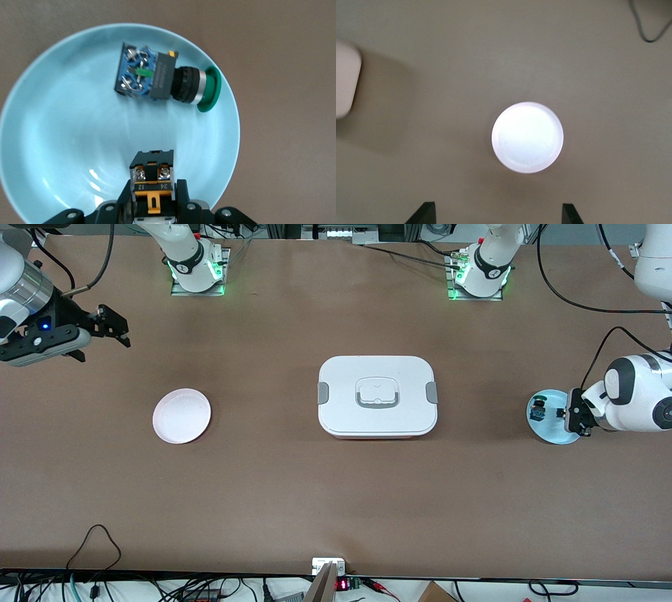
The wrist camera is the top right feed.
With the gripper as reference, the round pale plate at (528,138) sits to the right.
Measured along the approach axis, the fingertips are short of the round pale plate at (528,138) by 41.3 centimetres.
